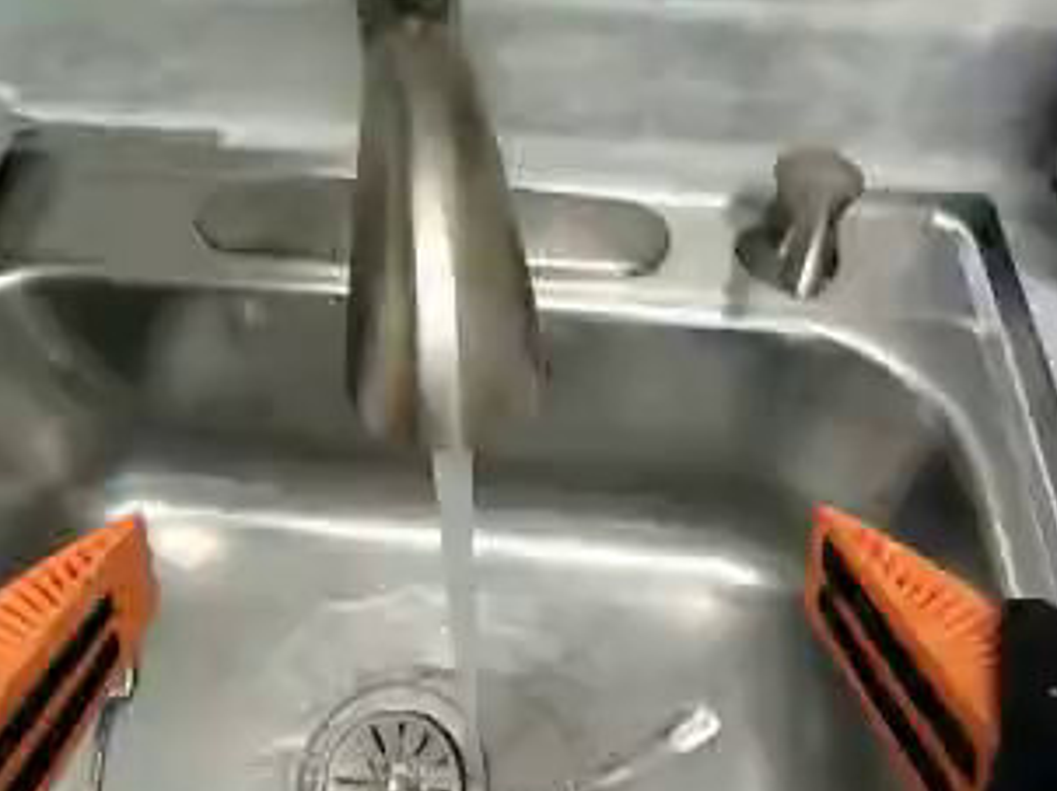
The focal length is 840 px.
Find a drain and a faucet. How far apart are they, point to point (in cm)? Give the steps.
Drain: at (390, 778), depth: about 50.1 cm
Faucet: at (446, 355), depth: about 19.4 cm
Offset in the image plane: about 26.3 cm
Depth offset = 50.1 - 19.4 = 30.7 cm
Total distance = sqrt(offset in the image plane^2 + depth offset^2) = sqrt(26.3^2 + 30.7^2) = 40.4 cm
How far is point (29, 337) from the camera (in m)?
0.487
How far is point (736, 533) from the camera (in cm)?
54.5
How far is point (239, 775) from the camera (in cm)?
50.3
